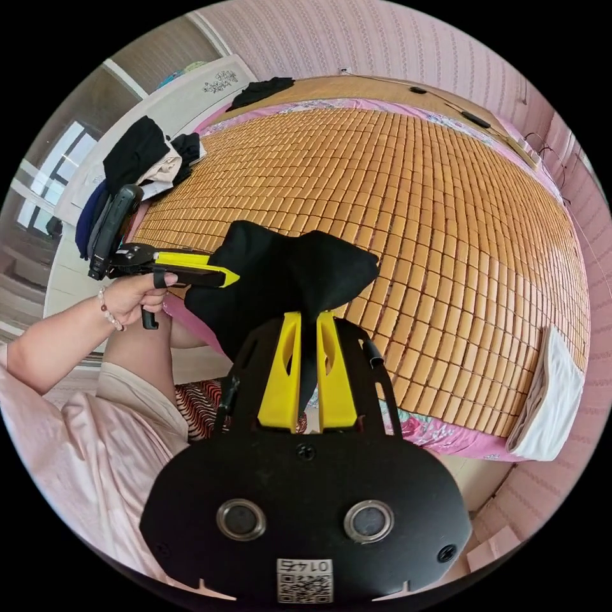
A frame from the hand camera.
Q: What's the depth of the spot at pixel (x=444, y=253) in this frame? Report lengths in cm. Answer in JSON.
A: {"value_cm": 19.2}
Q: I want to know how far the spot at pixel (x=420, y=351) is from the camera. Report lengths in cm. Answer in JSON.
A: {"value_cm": 19.6}
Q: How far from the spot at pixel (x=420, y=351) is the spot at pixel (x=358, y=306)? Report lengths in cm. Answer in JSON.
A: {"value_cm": 10.0}
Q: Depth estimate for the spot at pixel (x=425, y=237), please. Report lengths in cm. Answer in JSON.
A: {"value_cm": 19.3}
